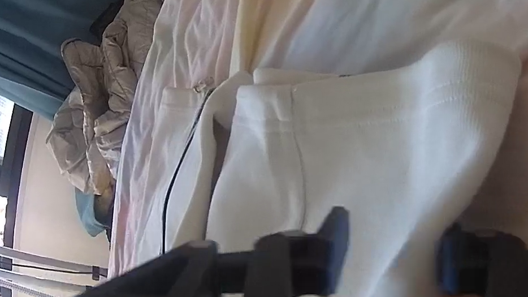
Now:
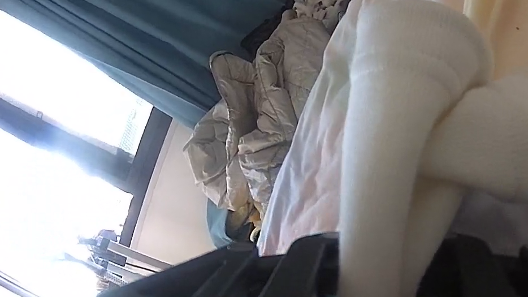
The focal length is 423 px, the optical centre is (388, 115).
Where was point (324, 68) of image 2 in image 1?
[154, 40]
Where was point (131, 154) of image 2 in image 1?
[0, 155]
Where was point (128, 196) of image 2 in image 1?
[3, 199]
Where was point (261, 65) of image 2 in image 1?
[107, 47]
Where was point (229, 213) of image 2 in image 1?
[95, 198]
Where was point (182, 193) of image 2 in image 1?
[51, 186]
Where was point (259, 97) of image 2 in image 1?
[108, 78]
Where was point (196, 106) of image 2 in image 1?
[53, 96]
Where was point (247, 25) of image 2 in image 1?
[94, 10]
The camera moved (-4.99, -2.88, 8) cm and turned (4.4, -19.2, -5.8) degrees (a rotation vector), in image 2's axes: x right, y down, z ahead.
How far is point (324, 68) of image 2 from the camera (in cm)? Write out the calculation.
Same point in image 1: (154, 40)
Lens distortion: too large to triangulate
Depth by eye ≈ 58.3 cm
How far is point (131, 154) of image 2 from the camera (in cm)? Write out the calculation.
Same point in image 1: (0, 155)
Lens distortion: too large to triangulate
Depth by eye ≈ 158.0 cm
